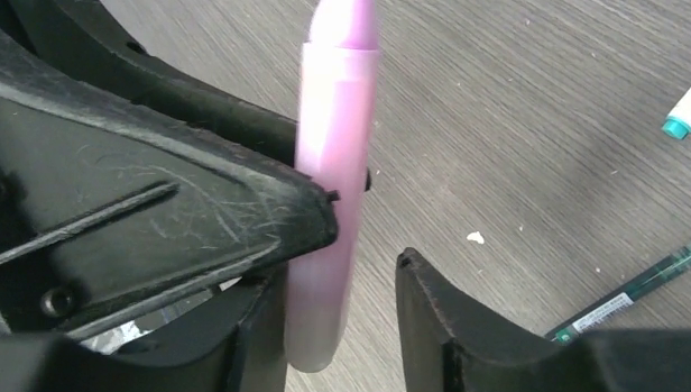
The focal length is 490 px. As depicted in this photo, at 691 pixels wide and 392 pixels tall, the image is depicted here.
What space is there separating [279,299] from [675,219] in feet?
0.685

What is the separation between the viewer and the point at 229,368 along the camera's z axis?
0.243 ft

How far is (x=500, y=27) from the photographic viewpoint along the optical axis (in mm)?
294

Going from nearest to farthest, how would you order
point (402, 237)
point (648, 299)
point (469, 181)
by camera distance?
point (648, 299) < point (469, 181) < point (402, 237)

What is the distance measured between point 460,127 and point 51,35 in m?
0.226

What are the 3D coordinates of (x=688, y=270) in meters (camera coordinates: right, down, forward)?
(0.161, 0.035, 0.223)

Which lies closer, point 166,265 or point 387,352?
point 166,265

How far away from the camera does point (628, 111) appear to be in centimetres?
24.7

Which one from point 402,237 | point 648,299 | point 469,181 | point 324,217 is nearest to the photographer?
point 324,217

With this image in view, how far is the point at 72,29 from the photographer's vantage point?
134mm

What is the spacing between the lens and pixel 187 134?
0.338 feet

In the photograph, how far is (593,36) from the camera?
26.2 cm

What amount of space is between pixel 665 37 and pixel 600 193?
8.4cm

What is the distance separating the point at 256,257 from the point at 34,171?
0.056 meters

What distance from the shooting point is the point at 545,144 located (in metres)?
0.269

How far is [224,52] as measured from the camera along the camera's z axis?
45.1cm

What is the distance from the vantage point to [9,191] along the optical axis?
0.114 metres

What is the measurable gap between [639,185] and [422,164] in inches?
4.89

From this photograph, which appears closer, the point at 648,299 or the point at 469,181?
the point at 648,299

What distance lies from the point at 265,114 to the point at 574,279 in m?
0.199

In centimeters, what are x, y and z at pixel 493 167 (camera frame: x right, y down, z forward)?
(8.8, -1.7, 28.6)

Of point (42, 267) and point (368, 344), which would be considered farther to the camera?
point (368, 344)

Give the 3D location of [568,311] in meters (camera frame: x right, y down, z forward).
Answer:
(0.117, 0.061, 0.252)
